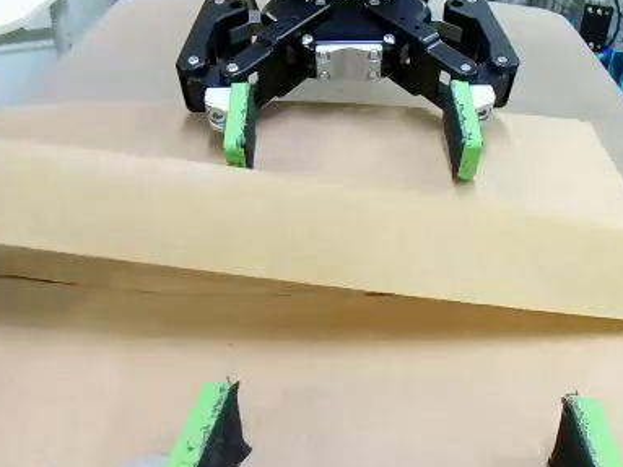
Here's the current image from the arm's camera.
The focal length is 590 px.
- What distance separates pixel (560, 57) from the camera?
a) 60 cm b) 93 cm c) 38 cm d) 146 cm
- a)
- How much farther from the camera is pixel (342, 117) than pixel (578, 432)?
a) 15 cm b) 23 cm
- a)
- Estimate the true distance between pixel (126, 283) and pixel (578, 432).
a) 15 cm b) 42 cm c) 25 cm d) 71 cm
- a)
